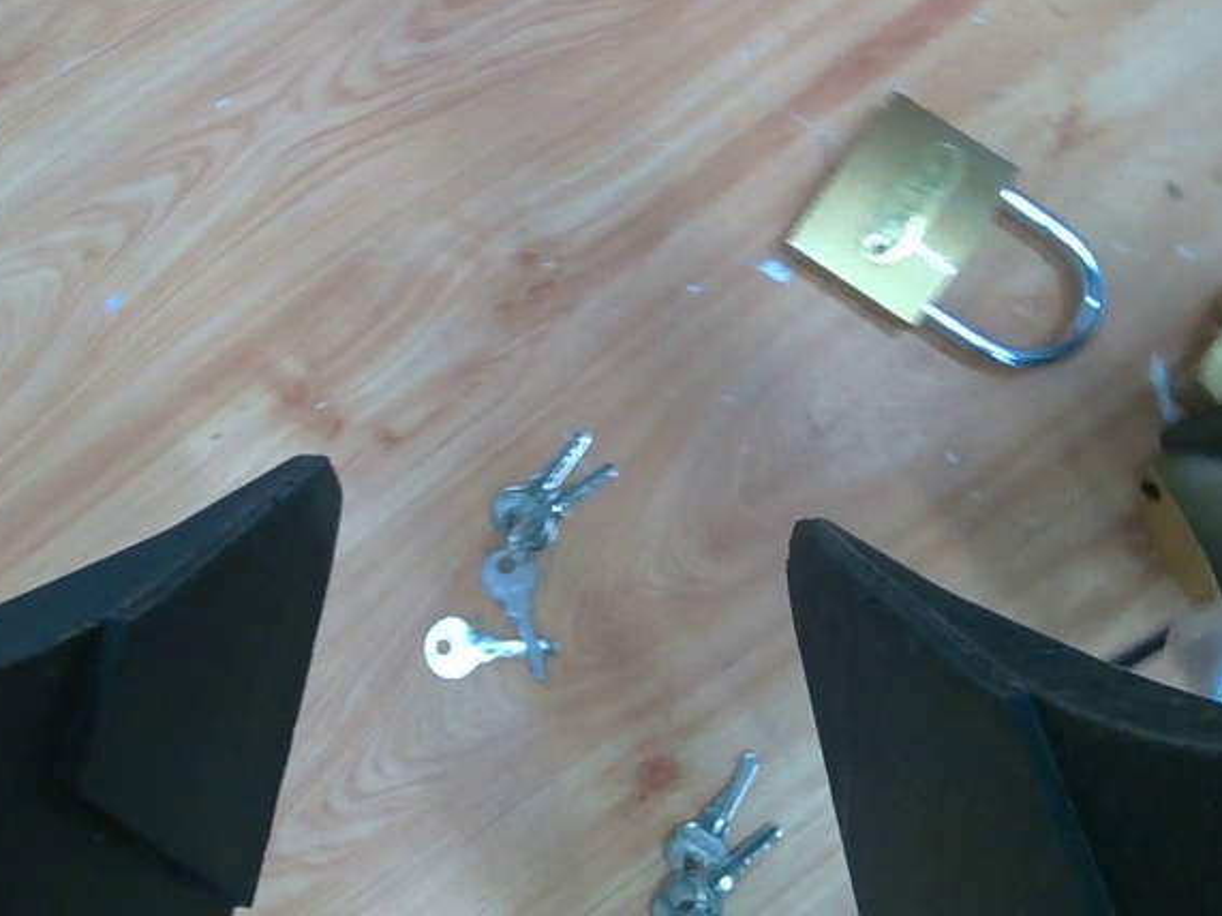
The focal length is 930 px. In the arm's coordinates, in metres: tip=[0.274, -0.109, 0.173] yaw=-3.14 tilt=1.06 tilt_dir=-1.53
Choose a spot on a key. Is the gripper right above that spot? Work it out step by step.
Key: at (510, 572)
Going straight down, the gripper lands at: (580, 559)
Offset right in the picture ≈ -0.022 m
Offset up in the picture ≈ -0.005 m
Picture right, in the arm's axes = (cos(yaw), sin(yaw)) = (cos(-3.14), sin(-3.14)) = (-1.000, -0.002)
Picture up, in the arm's axes = (-sin(yaw), cos(yaw)) = (0.002, -1.000)
Move = offset right × picture right + offset up × picture up = -0.022 × (-1.000, -0.002) + (-0.005) × (0.002, -1.000) = (0.022, 0.005) m
New position = tip + move = (0.274, -0.109) + (0.022, 0.005) = (0.296, -0.104) m
Length of the move = √(0.022² + 0.005²) = 0.023 m
Lined up (within 0.02 m)? 0.023 ≥ 0.02, so no
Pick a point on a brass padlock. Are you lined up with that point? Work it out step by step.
Brass padlock: at (895, 221)
Going straight down, the gripper lands at: (580, 559)
Offset right in the picture ≈ 0.103 m
Offset up in the picture ≈ 0.111 m
Picture right, in the arm's axes = (cos(yaw), sin(yaw)) = (cos(-3.14), sin(-3.14)) = (-1.000, -0.002)
Picture up, in the arm's axes = (-sin(yaw), cos(yaw)) = (0.002, -1.000)
Move = offset right × picture right + offset up × picture up = 0.103 × (-1.000, -0.002) + 0.111 × (0.002, -1.000) = (-0.103, -0.111) m
New position = tip + move = (0.274, -0.109) + (-0.103, -0.111) = (0.171, -0.220) m
Length of the move = √((-0.103)² + (-0.111)²) = 0.151 m
Lined up (within 0.02 m)? 0.151 ≥ 0.02, so no
